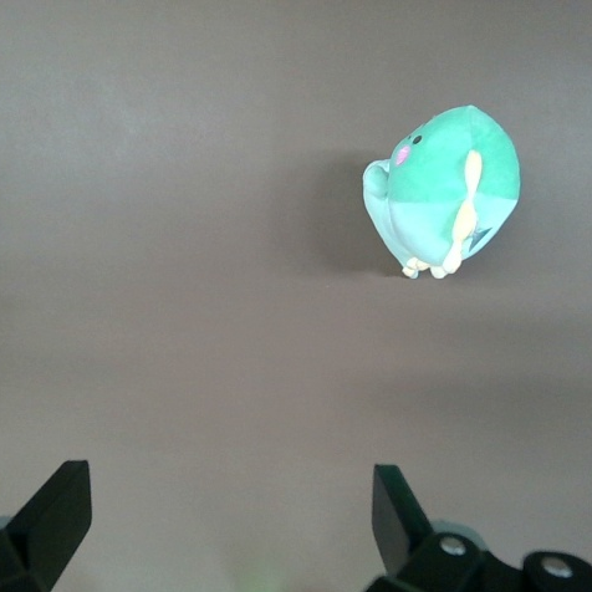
Prompt: Report the horizontal and vertical correction that brings the gripper in line with the green plush toy. Give it in inches.
Response: 5.8 to the right and 4.6 up

Prompt: how much further forward from the gripper tips to the green plush toy
Give it in inches. Just the number.
Response: 8.7

